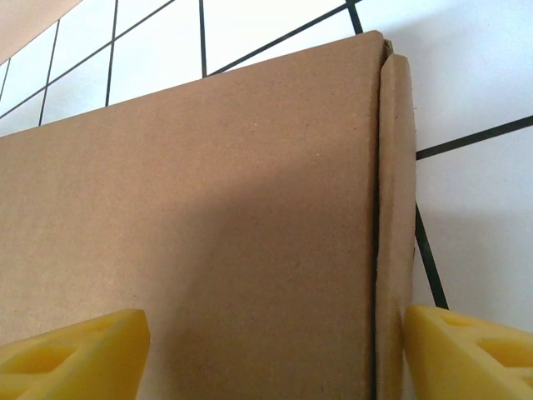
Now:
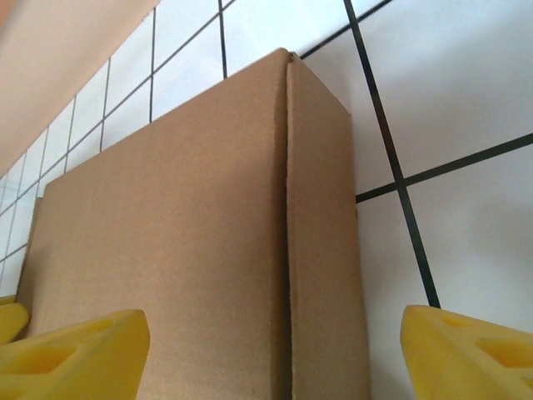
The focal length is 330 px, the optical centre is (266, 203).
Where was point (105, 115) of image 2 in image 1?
[49, 82]
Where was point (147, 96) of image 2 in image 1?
[106, 64]
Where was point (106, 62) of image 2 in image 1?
[53, 24]
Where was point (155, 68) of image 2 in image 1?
[117, 35]
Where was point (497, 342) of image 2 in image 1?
on the gripper
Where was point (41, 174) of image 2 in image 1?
out of view
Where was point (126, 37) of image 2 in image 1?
out of view
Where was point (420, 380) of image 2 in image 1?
on the gripper
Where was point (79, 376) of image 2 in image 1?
on the gripper
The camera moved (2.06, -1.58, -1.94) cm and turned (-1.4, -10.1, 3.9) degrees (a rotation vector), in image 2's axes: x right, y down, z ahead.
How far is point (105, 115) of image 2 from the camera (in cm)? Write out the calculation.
Match in image 1: (49, 82)
Lens distortion: small
Corrected for the turn = (49, 82) rotated by (1.4, 10.1, -3.9) degrees = (116, 96)
Shift in y = 96 - 115 = -19 px
Pixels from centre = 96 - 203 = -107 px
Depth = (focal length · move down - pixels from centre · move ahead) / shift = (330 · (-1.58) - (-107) · (-1.94)) / (-19) = (-521.4 - 207.58) / (-19) = -728.98 / (-19) = 38.4 cm
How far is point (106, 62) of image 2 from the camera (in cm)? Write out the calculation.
Match in image 1: (53, 24)
Lens distortion: small
Corrected for the turn = (53, 24) rotated by (1.4, 10.1, -3.9) degrees = (115, 43)
Shift in y = 43 - 62 = -19 px
Pixels from centre = 43 - 203 = -160 px
Depth = (focal length · move down - pixels from centre · move ahead) / shift = (330 · (-1.58) - (-160) · (-1.94)) / (-19) = (-521.4 - 310.4) / (-19) = -831.8 / (-19) = 43.8 cm
